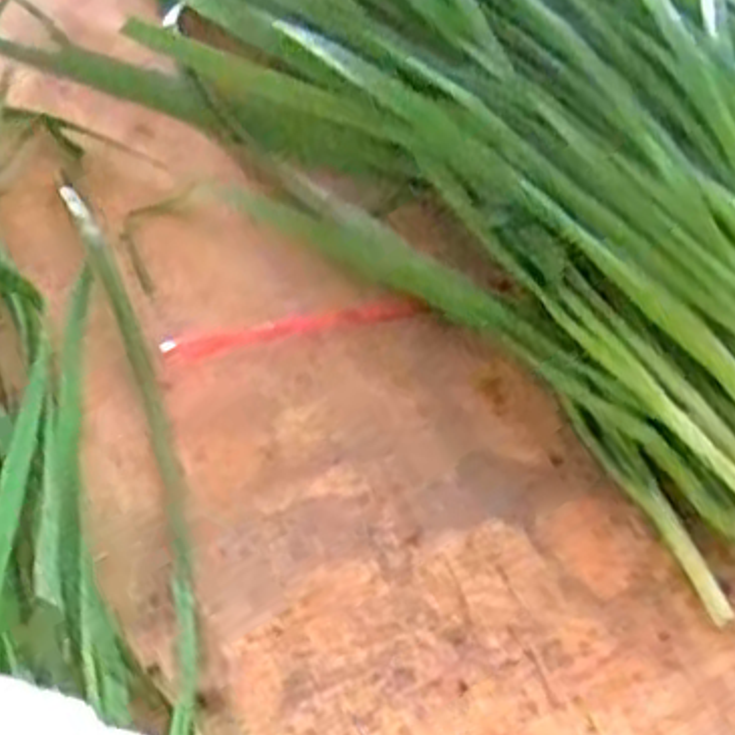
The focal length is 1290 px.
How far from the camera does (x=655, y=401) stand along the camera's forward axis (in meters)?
0.356

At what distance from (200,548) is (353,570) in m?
0.041

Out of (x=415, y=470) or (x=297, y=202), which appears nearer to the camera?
(x=415, y=470)

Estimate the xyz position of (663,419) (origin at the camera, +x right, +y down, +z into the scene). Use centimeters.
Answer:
(8.1, 1.5, 35.4)

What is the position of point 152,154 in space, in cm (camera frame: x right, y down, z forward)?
(-7.4, -7.2, 44.6)

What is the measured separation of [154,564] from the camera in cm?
33.9

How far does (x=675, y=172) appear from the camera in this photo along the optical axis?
14.95 inches

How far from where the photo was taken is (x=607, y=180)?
384mm

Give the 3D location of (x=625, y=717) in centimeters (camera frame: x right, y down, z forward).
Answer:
(6.4, 8.7, 31.6)

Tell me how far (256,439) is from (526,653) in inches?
3.79

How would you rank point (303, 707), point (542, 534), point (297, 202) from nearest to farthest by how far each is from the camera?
point (303, 707) < point (542, 534) < point (297, 202)

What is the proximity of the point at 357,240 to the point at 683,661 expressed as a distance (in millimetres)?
163

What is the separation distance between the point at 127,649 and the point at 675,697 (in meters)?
0.138

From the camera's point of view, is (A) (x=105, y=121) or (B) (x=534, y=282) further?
(A) (x=105, y=121)

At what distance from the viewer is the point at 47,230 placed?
0.411 metres

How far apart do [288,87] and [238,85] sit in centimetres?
1.9

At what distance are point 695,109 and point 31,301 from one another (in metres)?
0.204

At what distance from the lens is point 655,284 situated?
36.9 centimetres

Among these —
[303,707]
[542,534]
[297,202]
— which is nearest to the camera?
[303,707]

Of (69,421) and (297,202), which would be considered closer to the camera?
(69,421)

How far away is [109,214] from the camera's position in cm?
42.0

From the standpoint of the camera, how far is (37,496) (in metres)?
0.325

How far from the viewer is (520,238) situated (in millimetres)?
388
